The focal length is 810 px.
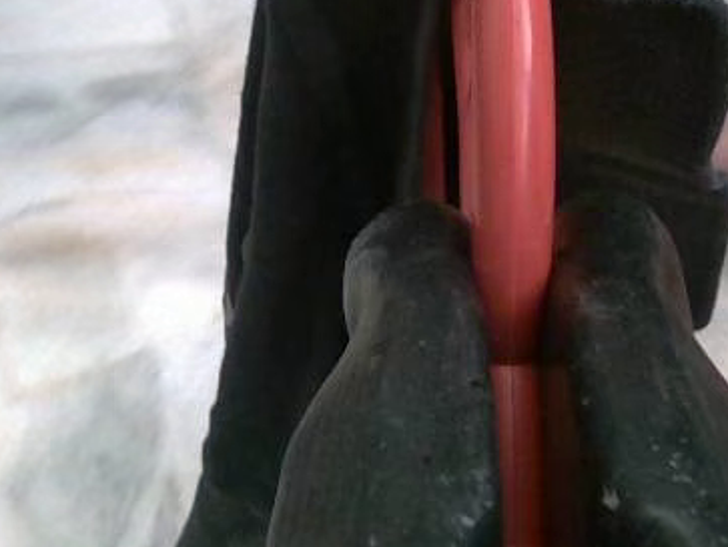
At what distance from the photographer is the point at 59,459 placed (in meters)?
0.79

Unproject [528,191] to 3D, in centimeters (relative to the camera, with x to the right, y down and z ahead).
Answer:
(1.6, -0.8, 7.7)

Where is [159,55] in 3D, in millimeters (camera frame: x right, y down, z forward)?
(-250, -270, 1009)

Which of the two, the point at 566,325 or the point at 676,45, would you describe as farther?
the point at 676,45

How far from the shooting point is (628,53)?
0.327 feet

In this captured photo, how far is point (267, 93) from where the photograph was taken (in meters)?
0.13

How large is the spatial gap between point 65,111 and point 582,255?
97.8 cm

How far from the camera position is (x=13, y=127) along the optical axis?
3.120ft

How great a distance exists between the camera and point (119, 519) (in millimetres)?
769

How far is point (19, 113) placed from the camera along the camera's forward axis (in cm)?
95.9

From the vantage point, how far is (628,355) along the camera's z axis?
0.06m

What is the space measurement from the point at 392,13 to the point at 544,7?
40 millimetres

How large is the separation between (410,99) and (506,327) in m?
0.05

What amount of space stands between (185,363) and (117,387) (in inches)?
2.63

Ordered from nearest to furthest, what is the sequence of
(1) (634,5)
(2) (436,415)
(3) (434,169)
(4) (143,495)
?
1. (2) (436,415)
2. (1) (634,5)
3. (3) (434,169)
4. (4) (143,495)

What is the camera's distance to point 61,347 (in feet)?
2.75

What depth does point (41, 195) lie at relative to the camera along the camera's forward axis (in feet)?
3.00

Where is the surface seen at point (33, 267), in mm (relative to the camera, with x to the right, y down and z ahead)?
(-341, -7, 875)

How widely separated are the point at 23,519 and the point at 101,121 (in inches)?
17.37

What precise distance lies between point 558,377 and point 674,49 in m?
0.05

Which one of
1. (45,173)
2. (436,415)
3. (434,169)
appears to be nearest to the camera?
(436,415)

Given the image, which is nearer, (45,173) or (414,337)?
(414,337)

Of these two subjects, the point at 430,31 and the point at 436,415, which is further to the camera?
the point at 430,31
